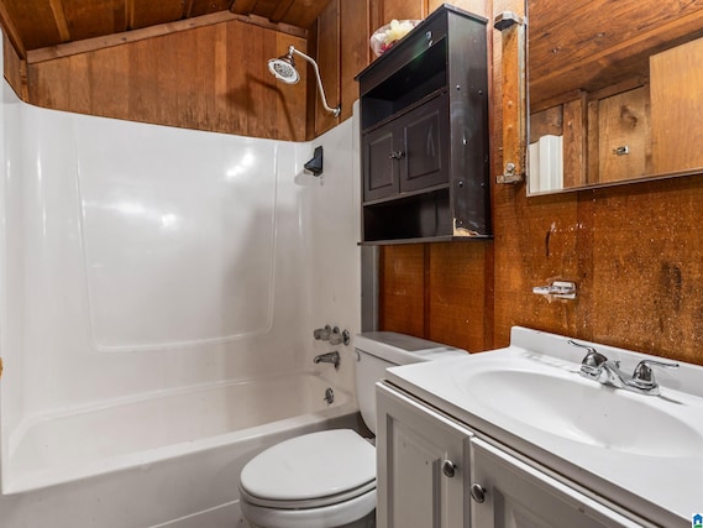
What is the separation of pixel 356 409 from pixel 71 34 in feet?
7.45

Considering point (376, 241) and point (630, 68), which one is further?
point (376, 241)

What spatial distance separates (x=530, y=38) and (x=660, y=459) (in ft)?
3.59

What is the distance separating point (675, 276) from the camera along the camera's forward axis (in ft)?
2.74

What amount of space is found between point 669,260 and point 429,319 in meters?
0.81

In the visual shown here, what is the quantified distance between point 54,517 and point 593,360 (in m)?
1.64

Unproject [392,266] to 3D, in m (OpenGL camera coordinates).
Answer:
(0.18, -0.01, -1.73)

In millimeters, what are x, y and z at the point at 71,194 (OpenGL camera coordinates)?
(-1412, 347, -1831)

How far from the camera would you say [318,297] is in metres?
2.29

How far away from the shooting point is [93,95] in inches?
75.7

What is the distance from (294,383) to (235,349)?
42 centimetres

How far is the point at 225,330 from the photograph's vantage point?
7.19 ft

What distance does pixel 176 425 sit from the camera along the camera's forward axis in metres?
1.96

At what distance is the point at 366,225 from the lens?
1.63 m

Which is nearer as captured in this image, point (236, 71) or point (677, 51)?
point (677, 51)

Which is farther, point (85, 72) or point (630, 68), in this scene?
point (85, 72)

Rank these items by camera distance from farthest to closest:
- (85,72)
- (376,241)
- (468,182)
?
(85,72) → (376,241) → (468,182)

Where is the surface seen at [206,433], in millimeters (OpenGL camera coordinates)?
(-785, -916, -2003)

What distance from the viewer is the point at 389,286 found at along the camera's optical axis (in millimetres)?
1747

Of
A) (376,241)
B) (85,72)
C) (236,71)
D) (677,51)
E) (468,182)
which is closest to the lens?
(677,51)

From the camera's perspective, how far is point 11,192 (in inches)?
61.2

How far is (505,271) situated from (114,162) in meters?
1.96

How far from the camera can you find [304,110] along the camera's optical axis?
2496 millimetres
